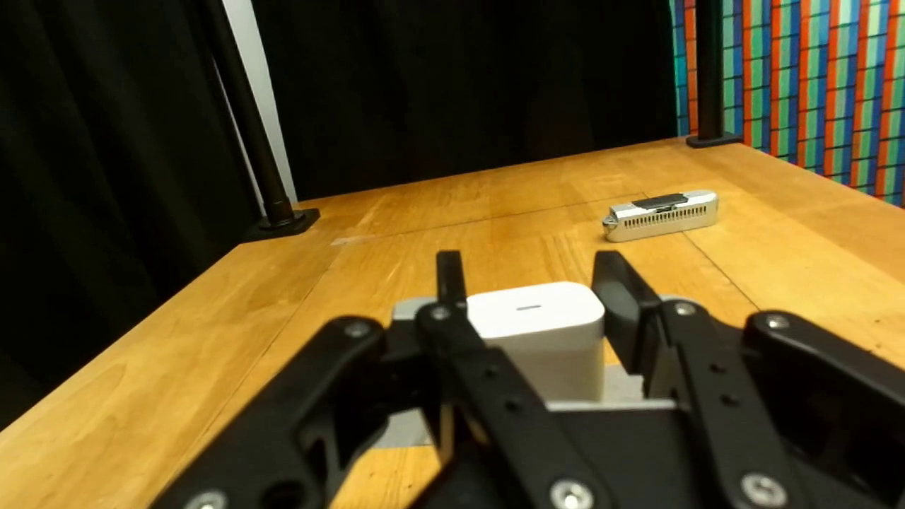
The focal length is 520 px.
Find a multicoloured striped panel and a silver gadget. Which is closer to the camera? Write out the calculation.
Multicoloured striped panel: pixel (841, 85), depth ≈ 82.1 cm
Silver gadget: pixel (664, 215), depth ≈ 41.4 cm
Depths: 41.4 < 82.1
Answer: silver gadget
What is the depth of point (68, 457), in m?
0.290
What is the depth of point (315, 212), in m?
0.688
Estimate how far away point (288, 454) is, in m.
0.082
